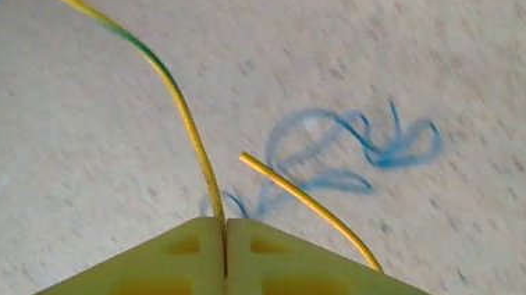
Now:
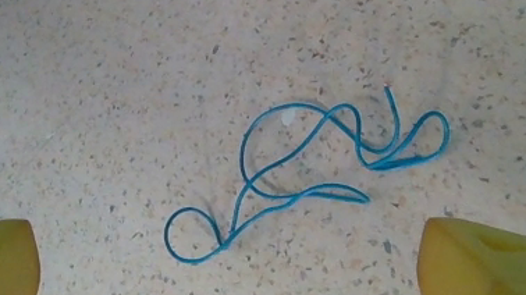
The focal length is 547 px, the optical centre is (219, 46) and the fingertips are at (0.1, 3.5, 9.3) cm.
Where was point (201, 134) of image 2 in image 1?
[234, 134]
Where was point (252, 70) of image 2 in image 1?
[281, 84]
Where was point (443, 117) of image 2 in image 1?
[435, 128]
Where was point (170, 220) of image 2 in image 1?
[203, 203]
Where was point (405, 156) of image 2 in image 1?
[402, 157]
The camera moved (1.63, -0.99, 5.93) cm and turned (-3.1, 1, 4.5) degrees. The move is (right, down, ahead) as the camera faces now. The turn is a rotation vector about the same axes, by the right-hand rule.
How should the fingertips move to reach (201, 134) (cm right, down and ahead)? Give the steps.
In image 1: (234, 134)
Lens distortion: small
Without the rotation = (234, 134) rotated by (3.1, -1, -4.5) degrees = (230, 103)
Parallax in y = 103 - 134 = -31 px
Pixels from centre = 103 - 46 = 57 px
Depth = (focal length * move down - pixels from centre * move ahead) / parallax = (547 * (-0.99) - 57 * 5.93) / (-31) = (-541.53 - 338.01) / (-31) = -879.54 / (-31) = 28.4 cm
Right of the camera = (x - centre x) * depth / focal length = (201 - 219) * 28.4 / 547 = -0.9 cm
Down from the camera = (y - centre y) * depth / focal length = (134 - 46) * 28.4 / 547 = 4.6 cm
Offset = (right, down, depth) - fingertips = (-0.9, 4.6, 28.4) - (0.1, 3.5, 9.3) = (-1.0, 1.1, 19.1) cm
Between the fingers? no
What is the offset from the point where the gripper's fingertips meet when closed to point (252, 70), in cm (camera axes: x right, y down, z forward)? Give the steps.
In image 1: (281, 84)
Lens distortion: small
Without the rotation = (281, 84) rotated by (3.1, -1, -4.5) degrees = (273, 50)
Parallax in x = 273 - 252 = 21 px
Pixels from centre = 273 - 219 = 54 px
Depth = (focal length * move right - pixels from centre * move ahead) / parallax = (547 * 1.63 - 54 * 5.93) / 21 = (891.61 - 320.22) / 21 = 571.39 / 21 = 27.2 cm
Right of the camera = (x - centre x) * depth / focal length = (252 - 219) * 27.2 / 547 = 1.6 cm
Down from the camera = (y - centre y) * depth / focal length = (70 - 46) * 27.2 / 547 = 1.2 cm
Offset = (right, down, depth) - fingertips = (1.6, 1.2, 27.2) - (0.1, 3.5, 9.3) = (1.5, -2.3, 17.9) cm
Between the fingers? no
